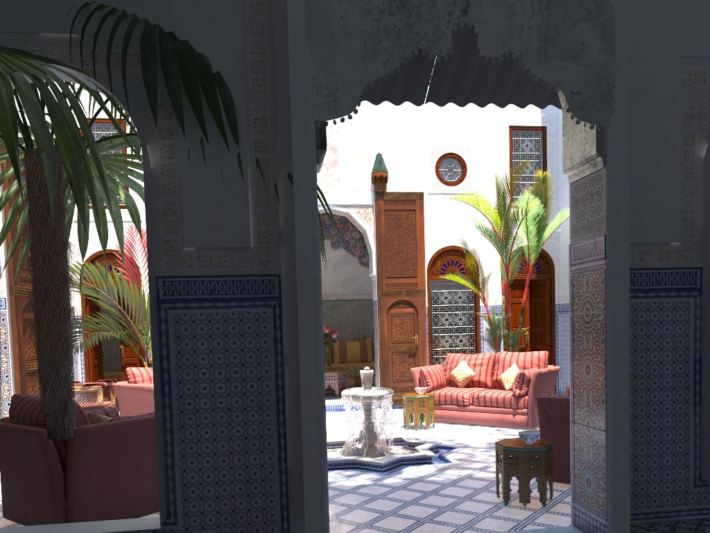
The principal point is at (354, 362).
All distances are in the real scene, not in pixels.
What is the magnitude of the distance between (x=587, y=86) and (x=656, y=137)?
0.55 meters

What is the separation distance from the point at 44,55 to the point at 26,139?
491 mm

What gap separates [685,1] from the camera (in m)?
2.56

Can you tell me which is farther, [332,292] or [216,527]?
[332,292]

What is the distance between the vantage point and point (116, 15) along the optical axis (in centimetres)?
225

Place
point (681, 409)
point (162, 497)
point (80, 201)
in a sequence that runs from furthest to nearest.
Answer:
point (681, 409), point (162, 497), point (80, 201)

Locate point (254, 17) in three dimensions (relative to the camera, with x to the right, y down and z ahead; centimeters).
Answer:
(-38, -132, 232)

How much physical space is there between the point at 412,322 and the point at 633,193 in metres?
4.61

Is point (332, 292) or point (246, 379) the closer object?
point (246, 379)

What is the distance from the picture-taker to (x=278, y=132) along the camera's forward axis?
7.78 ft

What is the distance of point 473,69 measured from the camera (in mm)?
2987

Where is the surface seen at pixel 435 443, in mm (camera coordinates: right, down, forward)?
(637, 635, 4791)

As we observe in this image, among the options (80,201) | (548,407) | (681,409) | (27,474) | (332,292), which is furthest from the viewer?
(332,292)

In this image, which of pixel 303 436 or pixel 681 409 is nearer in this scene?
pixel 303 436

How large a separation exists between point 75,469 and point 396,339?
15.3 ft

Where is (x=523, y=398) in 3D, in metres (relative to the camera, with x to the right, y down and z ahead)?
(1.53, 0.33, 5.54)

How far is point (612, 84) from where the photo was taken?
224cm

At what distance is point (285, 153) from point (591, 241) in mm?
1248

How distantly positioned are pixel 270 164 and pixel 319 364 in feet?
2.74

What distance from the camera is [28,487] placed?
3.02m

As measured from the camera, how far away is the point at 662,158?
258 centimetres

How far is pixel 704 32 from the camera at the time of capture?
101 inches

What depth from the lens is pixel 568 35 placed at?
221cm
